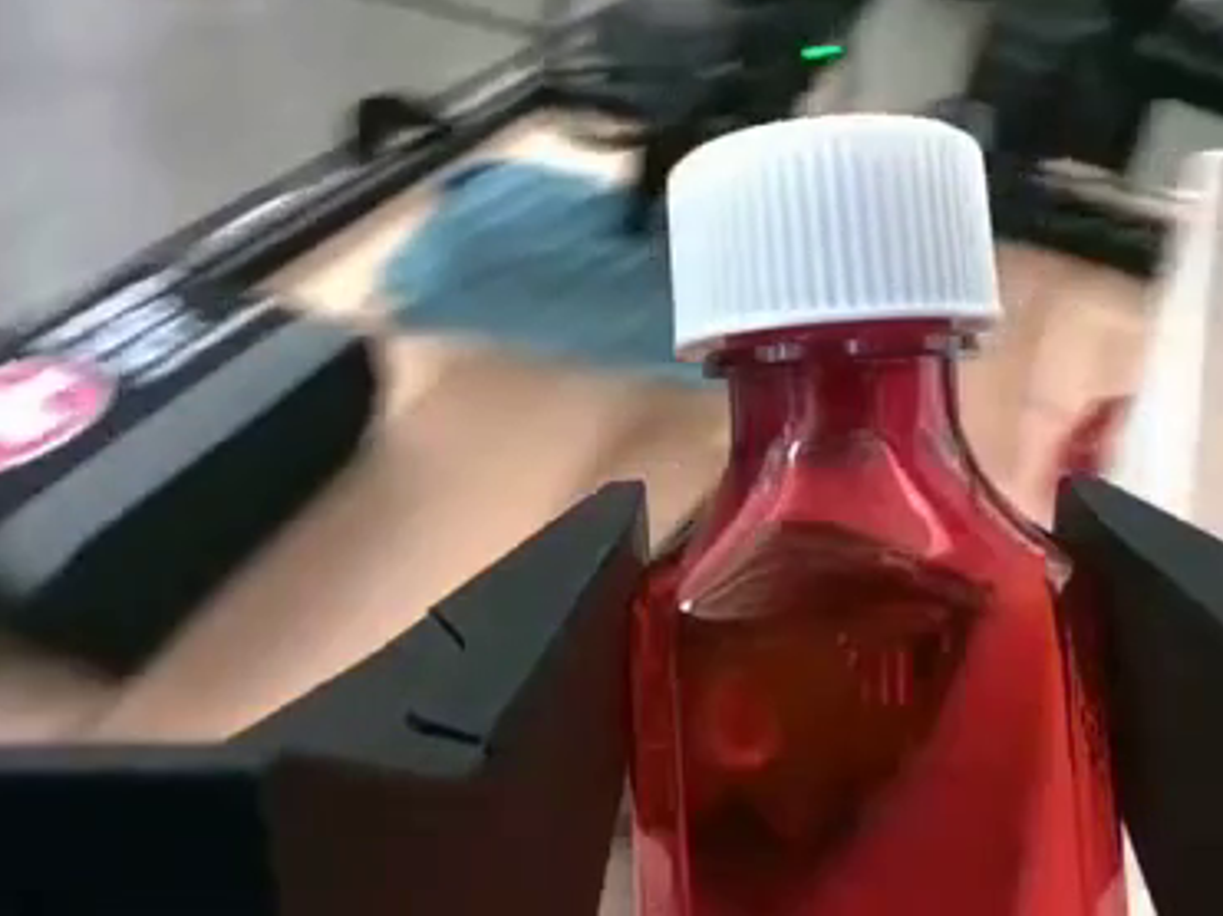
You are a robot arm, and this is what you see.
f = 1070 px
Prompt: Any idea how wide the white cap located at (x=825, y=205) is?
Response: ~1.8 cm

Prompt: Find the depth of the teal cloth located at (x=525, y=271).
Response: ~56.3 cm

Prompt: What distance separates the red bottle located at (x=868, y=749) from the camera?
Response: ~8.1 cm

